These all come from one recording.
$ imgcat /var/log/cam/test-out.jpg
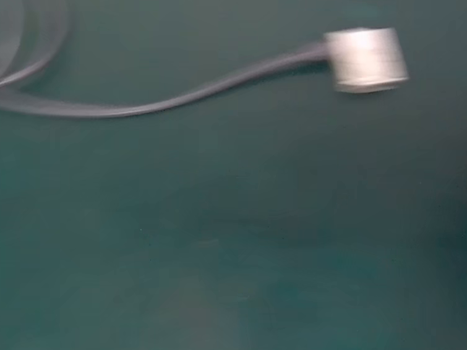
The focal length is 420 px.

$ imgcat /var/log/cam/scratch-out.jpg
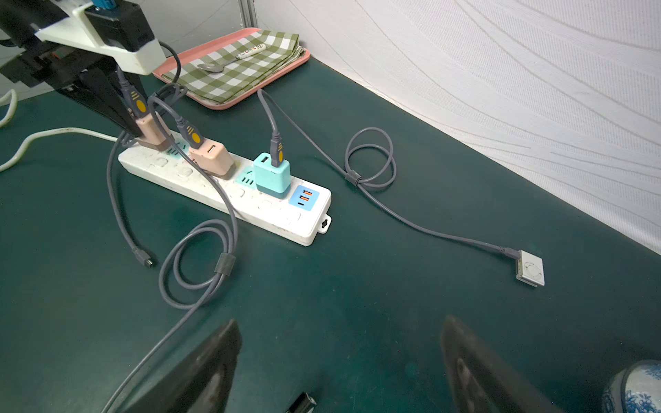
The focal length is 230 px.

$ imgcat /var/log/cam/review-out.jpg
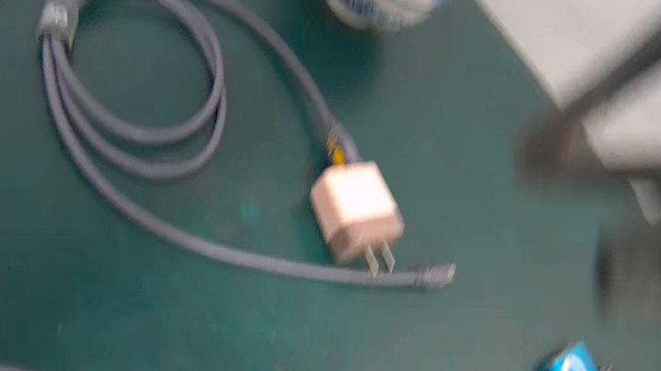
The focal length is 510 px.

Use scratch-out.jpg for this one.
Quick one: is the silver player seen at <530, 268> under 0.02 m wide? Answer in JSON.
{"estimate": false}
